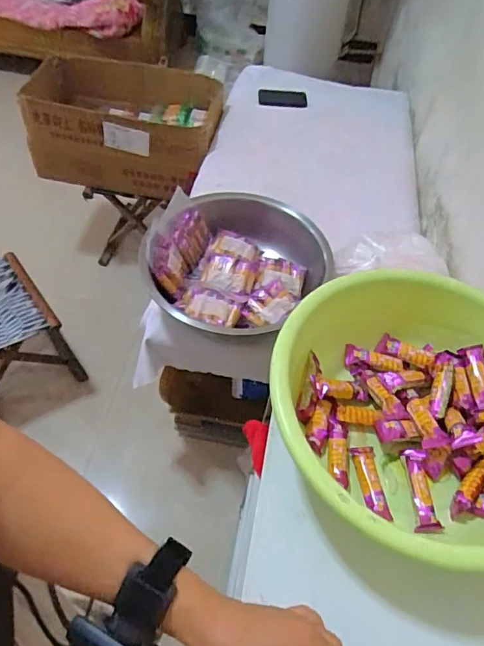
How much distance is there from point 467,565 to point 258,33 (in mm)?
2796

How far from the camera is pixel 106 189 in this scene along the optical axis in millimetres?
1517

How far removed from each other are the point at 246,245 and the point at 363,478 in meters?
0.65

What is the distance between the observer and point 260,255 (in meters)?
1.06

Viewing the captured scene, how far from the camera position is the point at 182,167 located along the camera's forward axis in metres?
1.40

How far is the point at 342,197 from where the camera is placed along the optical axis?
1.41m

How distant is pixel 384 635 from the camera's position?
455 millimetres

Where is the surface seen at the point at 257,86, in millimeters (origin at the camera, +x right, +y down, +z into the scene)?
(49, -729, 1479)

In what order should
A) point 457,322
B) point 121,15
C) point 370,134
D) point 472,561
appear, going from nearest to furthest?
point 472,561 → point 457,322 → point 370,134 → point 121,15

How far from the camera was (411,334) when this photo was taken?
0.63m

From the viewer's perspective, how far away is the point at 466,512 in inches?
20.18

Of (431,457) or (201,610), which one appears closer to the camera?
(201,610)

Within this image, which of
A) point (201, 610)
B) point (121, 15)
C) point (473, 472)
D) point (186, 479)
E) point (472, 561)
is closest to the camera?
point (201, 610)

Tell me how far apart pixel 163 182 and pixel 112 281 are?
0.42 metres

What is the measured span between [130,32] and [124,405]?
5.635ft

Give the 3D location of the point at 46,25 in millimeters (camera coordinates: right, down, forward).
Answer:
(-867, -1317, 2146)

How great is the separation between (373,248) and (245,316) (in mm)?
290

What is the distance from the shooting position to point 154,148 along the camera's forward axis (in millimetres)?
1342

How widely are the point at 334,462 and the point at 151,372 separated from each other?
1.883 ft

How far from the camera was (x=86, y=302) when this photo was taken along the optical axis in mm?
1621

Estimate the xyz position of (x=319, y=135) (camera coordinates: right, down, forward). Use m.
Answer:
(0.237, -0.571, 1.455)

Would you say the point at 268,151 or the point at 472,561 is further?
the point at 268,151

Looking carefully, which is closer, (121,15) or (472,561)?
(472,561)
